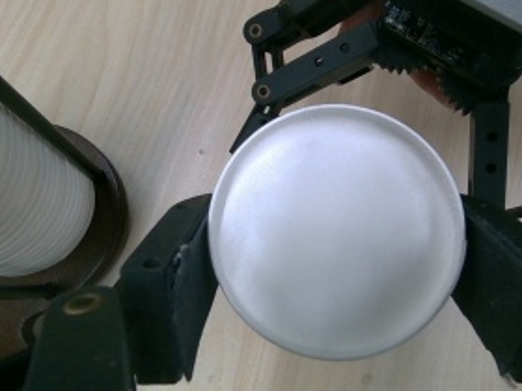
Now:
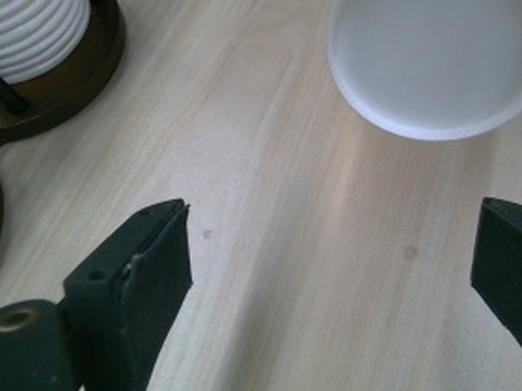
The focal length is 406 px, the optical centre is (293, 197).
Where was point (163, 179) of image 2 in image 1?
hidden
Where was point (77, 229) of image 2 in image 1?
hidden
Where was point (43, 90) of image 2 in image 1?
[67, 272]
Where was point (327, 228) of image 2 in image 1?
[303, 364]
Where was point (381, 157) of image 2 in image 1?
hidden
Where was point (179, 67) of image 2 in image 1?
hidden
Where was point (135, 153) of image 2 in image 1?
hidden
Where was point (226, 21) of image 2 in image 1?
[211, 177]
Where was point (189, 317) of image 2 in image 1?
out of view
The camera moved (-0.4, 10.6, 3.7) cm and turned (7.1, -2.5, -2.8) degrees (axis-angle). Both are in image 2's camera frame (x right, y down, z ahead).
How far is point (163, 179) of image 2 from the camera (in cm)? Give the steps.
In image 1: hidden, so can't triangulate
Estimated depth ~ 17.3 cm
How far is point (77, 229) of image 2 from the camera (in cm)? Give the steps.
In image 1: hidden, so can't triangulate
Estimated depth ~ 16.3 cm
